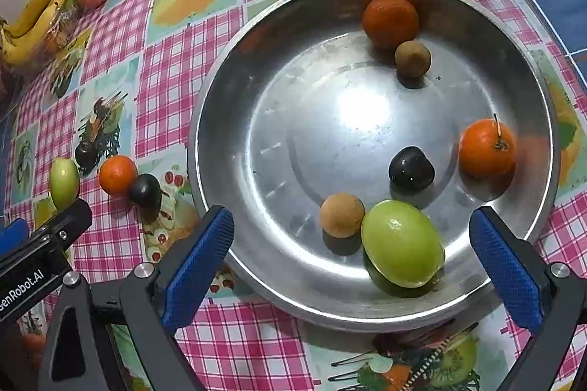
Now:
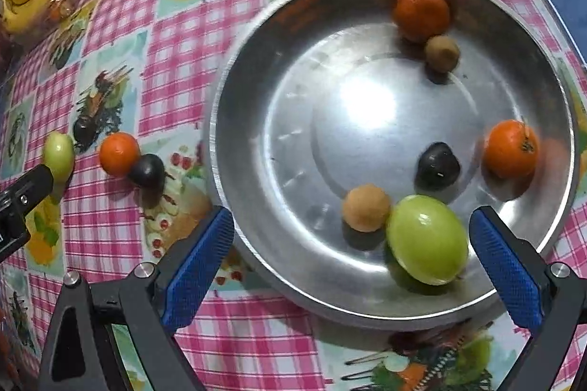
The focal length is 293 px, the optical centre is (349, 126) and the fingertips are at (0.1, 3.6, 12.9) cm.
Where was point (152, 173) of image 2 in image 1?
[148, 192]
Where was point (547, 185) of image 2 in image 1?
[527, 182]
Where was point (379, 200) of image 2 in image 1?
[352, 207]
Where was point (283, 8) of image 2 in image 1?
[257, 26]
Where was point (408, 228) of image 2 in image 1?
[379, 233]
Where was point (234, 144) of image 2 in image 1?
[217, 161]
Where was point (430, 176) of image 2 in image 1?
[404, 181]
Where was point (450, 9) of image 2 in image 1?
[419, 13]
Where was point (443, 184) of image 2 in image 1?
[417, 188]
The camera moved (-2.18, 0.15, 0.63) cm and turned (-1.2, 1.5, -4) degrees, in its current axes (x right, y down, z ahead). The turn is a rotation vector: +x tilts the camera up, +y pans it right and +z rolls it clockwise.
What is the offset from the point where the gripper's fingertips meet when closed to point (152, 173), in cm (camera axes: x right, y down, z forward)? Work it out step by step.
Match in image 1: (148, 192)
Lens distortion: too large to triangulate
Depth by eye ≈ 16.7 cm
Right of the camera ≈ -13.6 cm
Down from the camera ≈ 3.3 cm
From the fingertips = (right, down, depth) - fingertips = (-13.6, 3.3, 16.7) - (0.1, 3.6, 12.9) = (-13.7, -0.3, 3.8) cm
Between the fingers? no
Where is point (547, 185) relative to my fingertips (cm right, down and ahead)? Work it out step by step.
Match in image 1: (527, 182)
Lens distortion: too large to triangulate
Depth by eye ≈ 15.1 cm
Right of the camera ≈ 12.5 cm
Down from the camera ≈ 3.7 cm
From the fingertips = (right, down, depth) - fingertips = (12.5, 3.7, 15.1) - (0.1, 3.6, 12.9) = (12.4, 0.1, 2.2) cm
Between the fingers? no
